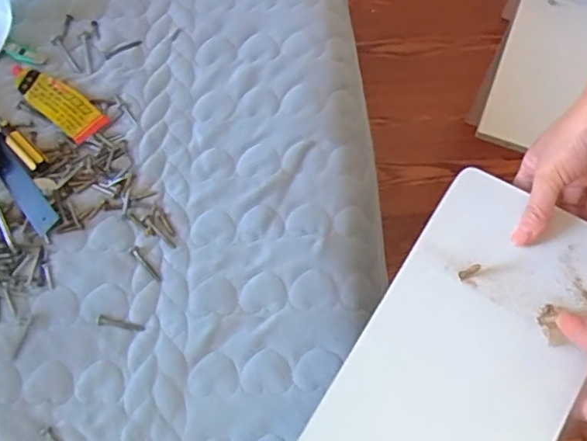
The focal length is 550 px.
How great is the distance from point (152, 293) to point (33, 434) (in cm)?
14.1

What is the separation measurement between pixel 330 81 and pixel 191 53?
146mm

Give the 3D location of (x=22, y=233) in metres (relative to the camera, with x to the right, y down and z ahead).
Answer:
(-0.248, 0.012, 0.509)

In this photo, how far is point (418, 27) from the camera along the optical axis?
113.5 centimetres

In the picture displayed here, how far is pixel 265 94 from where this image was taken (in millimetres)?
547

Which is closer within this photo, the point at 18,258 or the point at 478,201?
the point at 478,201

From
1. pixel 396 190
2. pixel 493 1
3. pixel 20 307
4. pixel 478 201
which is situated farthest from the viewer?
pixel 493 1

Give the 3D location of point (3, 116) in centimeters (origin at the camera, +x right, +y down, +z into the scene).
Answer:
(-28.7, -10.3, 55.1)

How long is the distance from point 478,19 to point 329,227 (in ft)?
2.666

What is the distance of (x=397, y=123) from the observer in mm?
1048

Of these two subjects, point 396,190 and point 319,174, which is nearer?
point 319,174

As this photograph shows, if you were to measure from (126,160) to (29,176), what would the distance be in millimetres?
91

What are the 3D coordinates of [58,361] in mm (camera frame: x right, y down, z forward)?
(-196, 118, 464)

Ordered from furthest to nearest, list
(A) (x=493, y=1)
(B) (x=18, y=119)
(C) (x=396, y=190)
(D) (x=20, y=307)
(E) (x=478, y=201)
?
(A) (x=493, y=1) > (C) (x=396, y=190) > (B) (x=18, y=119) > (D) (x=20, y=307) > (E) (x=478, y=201)

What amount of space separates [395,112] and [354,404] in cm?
75.4

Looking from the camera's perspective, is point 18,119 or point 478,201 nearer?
point 478,201

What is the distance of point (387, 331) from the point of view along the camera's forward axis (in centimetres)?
41.4

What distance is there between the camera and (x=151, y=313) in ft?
1.554

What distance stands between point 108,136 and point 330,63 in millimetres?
233

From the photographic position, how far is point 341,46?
575 millimetres

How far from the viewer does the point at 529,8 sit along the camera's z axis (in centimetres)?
76.1

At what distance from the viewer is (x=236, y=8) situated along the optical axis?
0.589 metres

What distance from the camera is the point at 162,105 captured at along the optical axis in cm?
54.8
